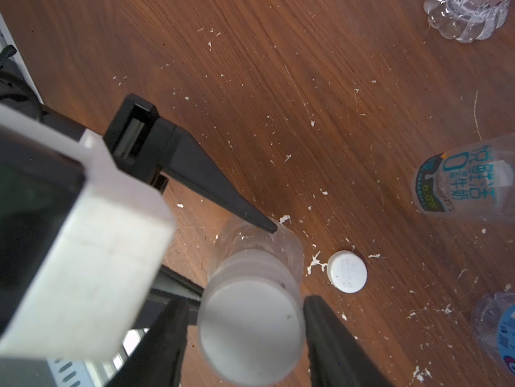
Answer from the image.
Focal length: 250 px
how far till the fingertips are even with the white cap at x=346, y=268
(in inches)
5.5
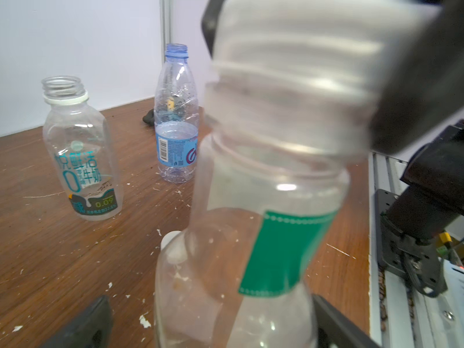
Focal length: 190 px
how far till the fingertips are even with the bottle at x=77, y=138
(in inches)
5.9
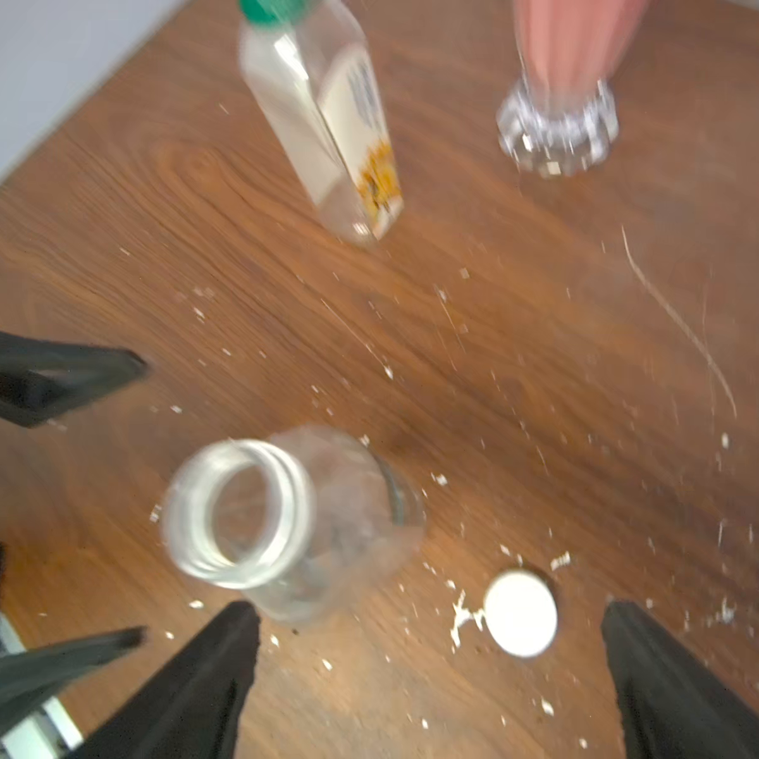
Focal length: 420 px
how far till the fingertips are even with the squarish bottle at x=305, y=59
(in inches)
8.0
